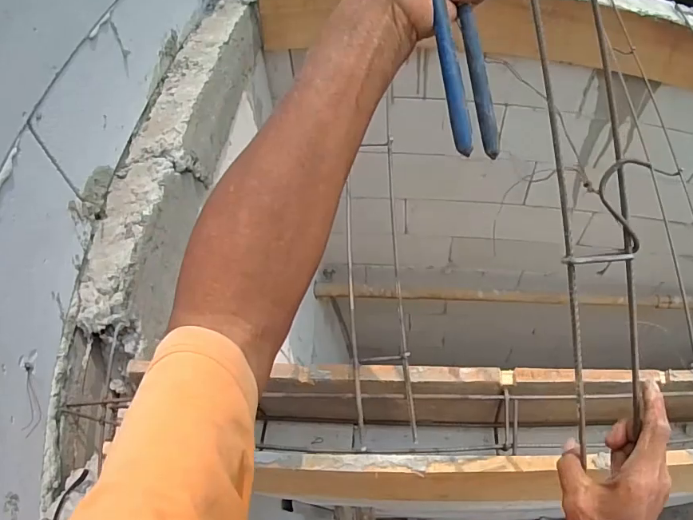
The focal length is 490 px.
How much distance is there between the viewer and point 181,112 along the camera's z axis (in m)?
0.770

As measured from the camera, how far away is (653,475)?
258 millimetres

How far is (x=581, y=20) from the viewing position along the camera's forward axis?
2.891 feet

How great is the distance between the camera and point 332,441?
0.593 m

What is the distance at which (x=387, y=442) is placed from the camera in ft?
1.864

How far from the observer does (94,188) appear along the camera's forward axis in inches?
25.55

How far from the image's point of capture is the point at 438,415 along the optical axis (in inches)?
22.54

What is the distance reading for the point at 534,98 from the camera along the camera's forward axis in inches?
45.40
